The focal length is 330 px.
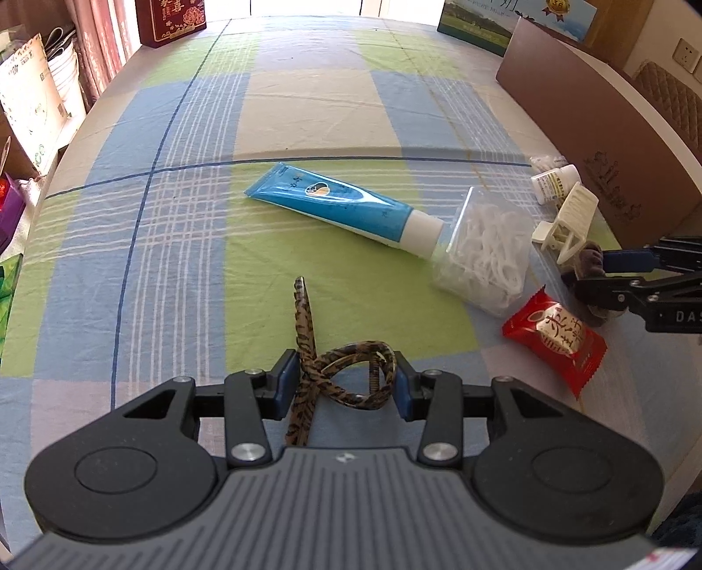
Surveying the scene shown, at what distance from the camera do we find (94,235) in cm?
19.8

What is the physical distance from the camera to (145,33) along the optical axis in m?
0.35

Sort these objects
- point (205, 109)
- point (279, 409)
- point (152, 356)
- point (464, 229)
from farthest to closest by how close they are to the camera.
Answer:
point (205, 109), point (464, 229), point (152, 356), point (279, 409)

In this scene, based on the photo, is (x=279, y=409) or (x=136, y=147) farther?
(x=136, y=147)

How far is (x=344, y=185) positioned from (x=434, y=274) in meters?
0.09

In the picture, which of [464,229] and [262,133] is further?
[262,133]

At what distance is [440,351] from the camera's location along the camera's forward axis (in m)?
0.18

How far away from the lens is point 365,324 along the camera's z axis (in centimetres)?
19.0

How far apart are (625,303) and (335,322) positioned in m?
0.19

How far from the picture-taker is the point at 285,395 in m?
0.11

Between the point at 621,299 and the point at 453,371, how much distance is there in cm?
12.8

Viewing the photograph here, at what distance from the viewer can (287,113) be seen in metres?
0.29

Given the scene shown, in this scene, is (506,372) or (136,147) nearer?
(506,372)

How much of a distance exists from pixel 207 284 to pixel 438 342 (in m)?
0.14

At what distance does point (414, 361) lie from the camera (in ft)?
0.59

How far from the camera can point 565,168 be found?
0.783 feet

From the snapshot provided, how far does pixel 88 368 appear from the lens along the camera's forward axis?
0.15m

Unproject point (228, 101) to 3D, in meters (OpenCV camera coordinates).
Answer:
(-0.121, -0.185, 0.290)

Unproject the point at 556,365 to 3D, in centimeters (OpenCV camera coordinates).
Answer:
(13.1, 5.4, 16.8)

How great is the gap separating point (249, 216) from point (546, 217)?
0.842 feet

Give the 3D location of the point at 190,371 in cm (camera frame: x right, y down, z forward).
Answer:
(-8.6, 5.1, 16.3)

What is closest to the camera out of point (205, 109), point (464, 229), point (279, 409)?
point (279, 409)

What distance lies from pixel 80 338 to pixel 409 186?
27.0 centimetres
